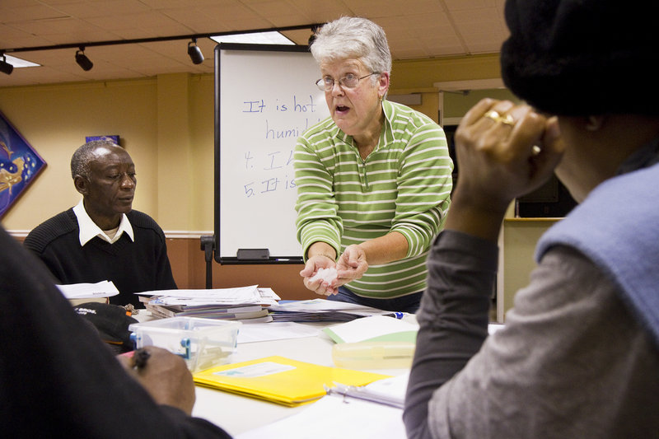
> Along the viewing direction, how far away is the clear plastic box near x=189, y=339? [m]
Roughly 1.52 m.
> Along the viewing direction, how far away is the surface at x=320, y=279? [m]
Roughly 1.78 m.
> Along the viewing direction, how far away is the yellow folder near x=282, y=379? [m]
Roughly 1.45 m.
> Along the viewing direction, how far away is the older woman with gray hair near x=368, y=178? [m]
Roughly 2.05 m.
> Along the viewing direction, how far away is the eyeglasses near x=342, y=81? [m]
Roughly 2.01 m.
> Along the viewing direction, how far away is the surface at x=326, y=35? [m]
Roughly 2.01 m.
